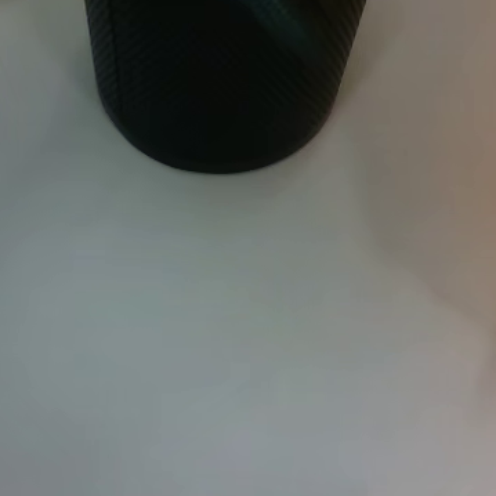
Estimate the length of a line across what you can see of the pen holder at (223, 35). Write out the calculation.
Actual span ≈ 7.3 cm
Opposite edges: (93, 53), (348, 53)
Apparent span = 348 - 93 = 255 px
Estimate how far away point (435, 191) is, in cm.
25.7
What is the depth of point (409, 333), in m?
0.24
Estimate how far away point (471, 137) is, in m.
0.27
